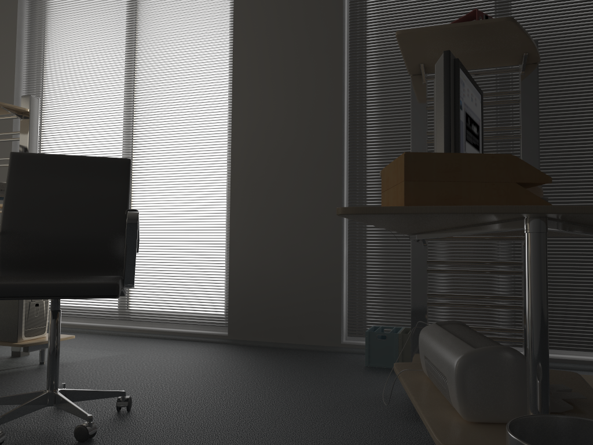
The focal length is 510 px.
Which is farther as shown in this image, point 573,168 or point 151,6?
point 151,6

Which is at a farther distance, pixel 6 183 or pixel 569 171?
pixel 569 171

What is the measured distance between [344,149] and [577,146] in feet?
4.54

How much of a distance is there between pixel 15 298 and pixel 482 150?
176 cm

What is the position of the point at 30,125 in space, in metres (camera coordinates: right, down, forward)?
(-1.61, -0.59, 3.10)

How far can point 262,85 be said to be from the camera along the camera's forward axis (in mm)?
3559

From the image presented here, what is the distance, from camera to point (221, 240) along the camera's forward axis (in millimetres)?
3799

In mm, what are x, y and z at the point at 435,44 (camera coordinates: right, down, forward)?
(549, -700, 2024)

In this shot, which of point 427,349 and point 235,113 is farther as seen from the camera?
point 235,113

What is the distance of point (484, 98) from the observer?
3.16 meters

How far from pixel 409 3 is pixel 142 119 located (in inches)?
85.6

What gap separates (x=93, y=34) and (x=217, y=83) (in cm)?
117

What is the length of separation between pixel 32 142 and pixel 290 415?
2.29 m

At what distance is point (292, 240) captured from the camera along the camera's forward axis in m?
3.43

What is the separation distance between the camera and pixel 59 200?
2.13 m

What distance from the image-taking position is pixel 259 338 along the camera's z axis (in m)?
3.47

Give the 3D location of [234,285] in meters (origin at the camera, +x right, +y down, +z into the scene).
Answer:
(-0.43, 0.43, 3.54)

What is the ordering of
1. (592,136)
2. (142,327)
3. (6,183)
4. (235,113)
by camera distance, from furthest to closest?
(142,327), (235,113), (592,136), (6,183)

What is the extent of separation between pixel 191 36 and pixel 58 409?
2821 mm

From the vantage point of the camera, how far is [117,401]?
6.62ft

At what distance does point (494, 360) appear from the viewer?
3.57 ft

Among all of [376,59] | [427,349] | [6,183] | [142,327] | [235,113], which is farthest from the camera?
[142,327]

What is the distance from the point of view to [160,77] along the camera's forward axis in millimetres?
3920
